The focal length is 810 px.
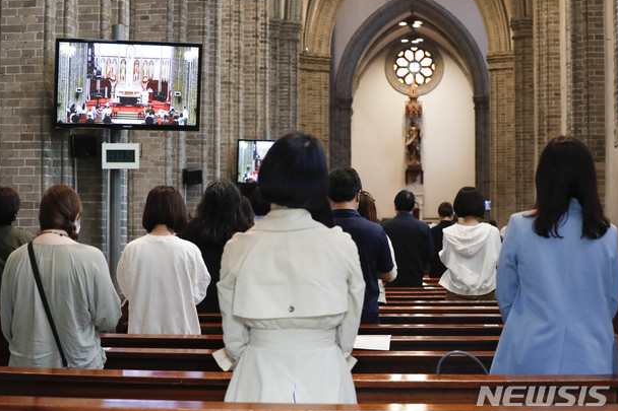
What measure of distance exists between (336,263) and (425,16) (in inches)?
1317

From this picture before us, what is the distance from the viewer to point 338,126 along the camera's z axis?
34086 millimetres

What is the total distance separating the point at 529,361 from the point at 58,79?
255 inches

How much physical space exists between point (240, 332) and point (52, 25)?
7.02 metres

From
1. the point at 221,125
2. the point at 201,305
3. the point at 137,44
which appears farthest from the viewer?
the point at 221,125

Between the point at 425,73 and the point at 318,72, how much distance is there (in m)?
12.2

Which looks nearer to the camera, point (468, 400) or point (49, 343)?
point (468, 400)

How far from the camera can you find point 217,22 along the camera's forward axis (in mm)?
13606

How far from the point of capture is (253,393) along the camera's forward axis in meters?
2.56

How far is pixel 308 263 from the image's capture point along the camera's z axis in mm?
2587

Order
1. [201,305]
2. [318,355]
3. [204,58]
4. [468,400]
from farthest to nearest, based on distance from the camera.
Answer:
[204,58]
[201,305]
[468,400]
[318,355]

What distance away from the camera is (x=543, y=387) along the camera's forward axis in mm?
3012

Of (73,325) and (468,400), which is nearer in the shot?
(468,400)

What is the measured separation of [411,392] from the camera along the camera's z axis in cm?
321

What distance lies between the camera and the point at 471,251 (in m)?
6.00

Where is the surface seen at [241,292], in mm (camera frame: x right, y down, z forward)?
(-217, 280, 2597)

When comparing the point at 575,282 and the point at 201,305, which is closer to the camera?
the point at 575,282

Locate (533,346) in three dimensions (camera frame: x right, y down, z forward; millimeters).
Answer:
(887, 559, 3214)

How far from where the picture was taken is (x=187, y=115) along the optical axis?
8957 mm

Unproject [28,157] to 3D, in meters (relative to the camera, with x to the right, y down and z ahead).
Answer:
(-2.99, -0.51, 8.64)

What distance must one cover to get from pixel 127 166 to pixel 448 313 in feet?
12.3

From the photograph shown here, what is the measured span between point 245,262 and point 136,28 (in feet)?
33.4

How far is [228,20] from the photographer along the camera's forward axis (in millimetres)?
16663
